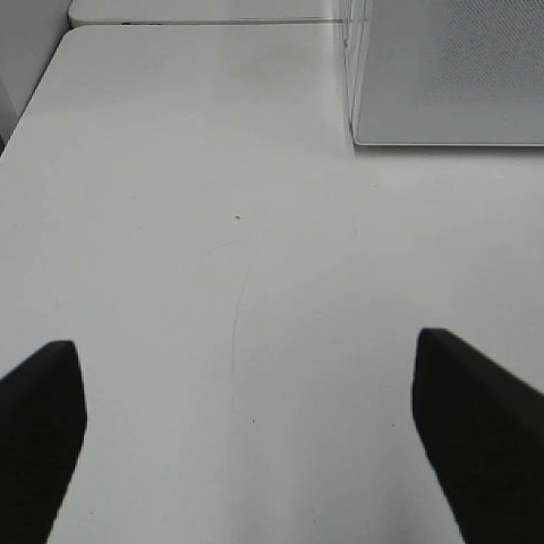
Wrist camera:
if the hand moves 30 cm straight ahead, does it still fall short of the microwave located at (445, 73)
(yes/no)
Yes.
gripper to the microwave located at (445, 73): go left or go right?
Right.
